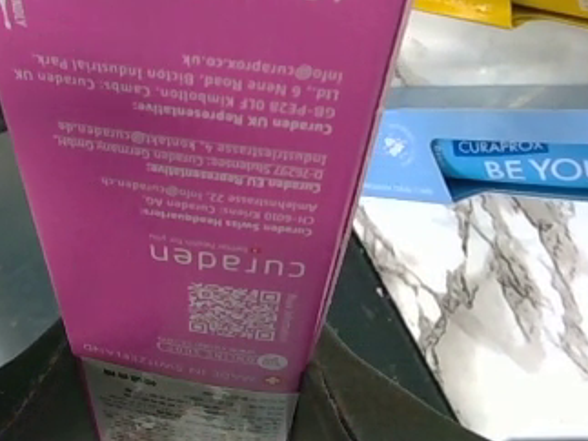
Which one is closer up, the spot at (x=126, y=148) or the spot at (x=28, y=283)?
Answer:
spot at (x=126, y=148)
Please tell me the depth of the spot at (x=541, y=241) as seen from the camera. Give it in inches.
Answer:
11.5
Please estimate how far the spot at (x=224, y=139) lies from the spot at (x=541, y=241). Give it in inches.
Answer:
9.8
